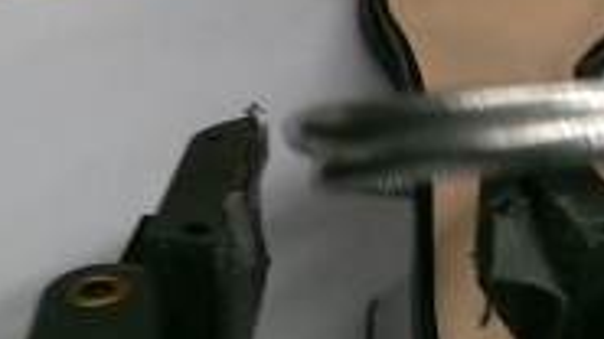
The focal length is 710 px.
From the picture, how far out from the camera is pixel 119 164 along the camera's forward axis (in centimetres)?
18.4

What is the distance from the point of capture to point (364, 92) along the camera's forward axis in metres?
0.209

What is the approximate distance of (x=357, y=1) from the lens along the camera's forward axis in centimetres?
22.9

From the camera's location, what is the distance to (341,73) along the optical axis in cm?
21.2

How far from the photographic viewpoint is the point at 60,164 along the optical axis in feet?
0.594

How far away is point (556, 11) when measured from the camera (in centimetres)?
21.1

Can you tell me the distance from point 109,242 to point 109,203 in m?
0.011

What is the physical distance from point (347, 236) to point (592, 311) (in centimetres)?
10.8

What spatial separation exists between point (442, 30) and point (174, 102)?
0.259 ft

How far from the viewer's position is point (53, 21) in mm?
206

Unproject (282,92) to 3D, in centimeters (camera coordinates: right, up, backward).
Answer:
(-0.6, 2.2, -20.4)

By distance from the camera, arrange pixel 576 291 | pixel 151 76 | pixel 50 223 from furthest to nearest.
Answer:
pixel 151 76
pixel 50 223
pixel 576 291

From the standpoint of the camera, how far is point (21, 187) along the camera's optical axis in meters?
0.176

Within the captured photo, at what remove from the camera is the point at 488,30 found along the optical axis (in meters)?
0.204

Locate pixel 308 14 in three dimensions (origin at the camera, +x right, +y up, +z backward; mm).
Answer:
(2, 49, -223)

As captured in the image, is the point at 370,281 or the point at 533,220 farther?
the point at 370,281

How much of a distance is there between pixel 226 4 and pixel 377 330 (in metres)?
0.110

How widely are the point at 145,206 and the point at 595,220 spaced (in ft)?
0.402

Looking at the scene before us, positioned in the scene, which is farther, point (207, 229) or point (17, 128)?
point (17, 128)

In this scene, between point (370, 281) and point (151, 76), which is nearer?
point (370, 281)

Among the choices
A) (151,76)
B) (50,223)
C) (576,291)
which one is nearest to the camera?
(576,291)

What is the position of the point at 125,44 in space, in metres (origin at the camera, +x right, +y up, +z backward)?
(-0.051, 0.037, -0.205)

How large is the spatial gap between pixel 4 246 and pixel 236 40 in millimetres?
88
